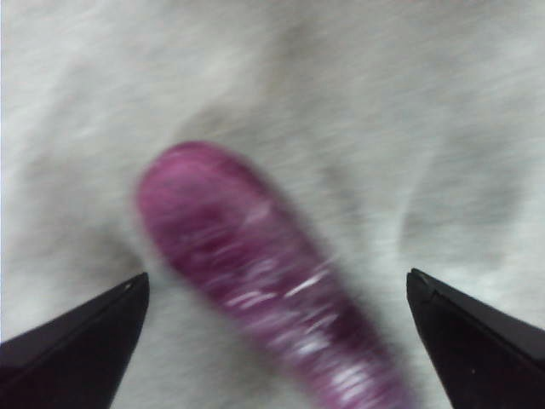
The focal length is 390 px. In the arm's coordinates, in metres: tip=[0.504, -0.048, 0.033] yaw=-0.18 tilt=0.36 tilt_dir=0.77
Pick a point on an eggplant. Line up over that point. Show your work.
Eggplant: pixel (264, 281)
Spot straight below the gripper: (278, 283)
Error right in the image ≈ -0.009 m
Error up in the image ≈ 0.007 m
Image right, in the arm's axes = (cos(yaw), sin(yaw)) = (cos(-0.18), sin(-0.18)) = (0.984, -0.179)
Image up, in the arm's axes = (-sin(yaw), cos(yaw)) = (0.179, 0.984)
Move = error right × image right + error up × image up = -0.009 × (0.984, -0.179) + 0.007 × (0.179, 0.984) = (-0.008, 0.008) m
New position = tip + move = (0.504, -0.048) + (-0.008, 0.008) = (0.496, -0.040) m
Length of the move = √((-0.008)² + 0.008²) = 0.011 m
Lined up already (within 0.02 m)? 0.011 < 0.02, so yes
